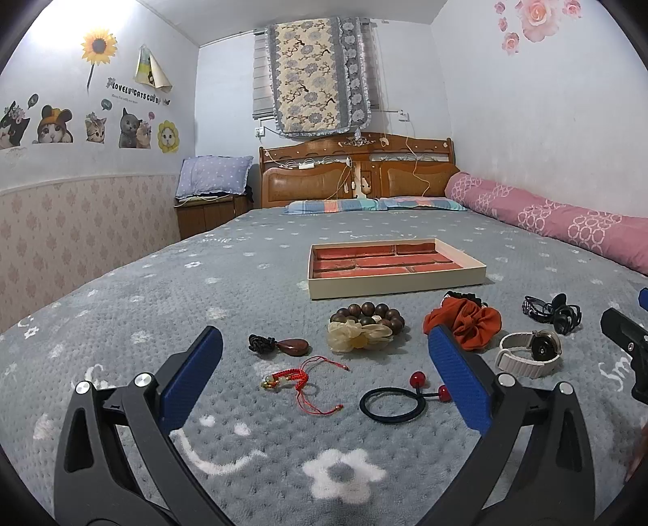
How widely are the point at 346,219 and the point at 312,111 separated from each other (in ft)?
4.20

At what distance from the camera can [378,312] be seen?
327 mm

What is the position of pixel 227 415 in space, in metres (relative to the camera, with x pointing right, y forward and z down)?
(-0.080, 0.167, 0.130)

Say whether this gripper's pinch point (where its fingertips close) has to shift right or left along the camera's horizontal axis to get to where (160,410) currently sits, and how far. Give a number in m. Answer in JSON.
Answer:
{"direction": "left", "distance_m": 0.051}

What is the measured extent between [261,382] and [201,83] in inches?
114.57

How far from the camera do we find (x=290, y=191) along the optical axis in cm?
203.7

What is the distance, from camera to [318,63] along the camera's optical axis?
5.936 feet

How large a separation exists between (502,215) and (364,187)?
117.0 centimetres

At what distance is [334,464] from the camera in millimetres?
125

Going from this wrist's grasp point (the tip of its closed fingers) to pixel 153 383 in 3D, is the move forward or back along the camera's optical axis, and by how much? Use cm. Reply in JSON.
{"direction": "back", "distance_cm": 7.1}

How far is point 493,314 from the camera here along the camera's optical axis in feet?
0.81

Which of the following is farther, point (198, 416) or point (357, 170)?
point (357, 170)

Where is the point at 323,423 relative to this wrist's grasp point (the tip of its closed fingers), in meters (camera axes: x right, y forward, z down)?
(0.000, 0.034, 0.095)

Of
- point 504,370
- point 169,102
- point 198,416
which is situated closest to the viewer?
point 198,416

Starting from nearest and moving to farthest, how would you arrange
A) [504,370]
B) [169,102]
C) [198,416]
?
[198,416] → [504,370] → [169,102]

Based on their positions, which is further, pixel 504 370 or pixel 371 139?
pixel 371 139

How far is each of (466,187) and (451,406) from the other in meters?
1.84

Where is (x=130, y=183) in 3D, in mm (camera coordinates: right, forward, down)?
(-1361, 1311, -523)

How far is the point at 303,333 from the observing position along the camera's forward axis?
306 mm

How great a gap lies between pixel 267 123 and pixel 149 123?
1095 millimetres

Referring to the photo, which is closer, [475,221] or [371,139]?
[475,221]

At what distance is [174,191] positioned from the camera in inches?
73.91

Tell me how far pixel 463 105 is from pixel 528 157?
932 mm

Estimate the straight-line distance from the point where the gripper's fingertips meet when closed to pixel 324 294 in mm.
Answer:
269

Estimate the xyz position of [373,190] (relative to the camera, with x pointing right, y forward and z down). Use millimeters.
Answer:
(413, 2015, -565)

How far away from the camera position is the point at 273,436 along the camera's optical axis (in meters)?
0.15

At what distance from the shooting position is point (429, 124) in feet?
6.44
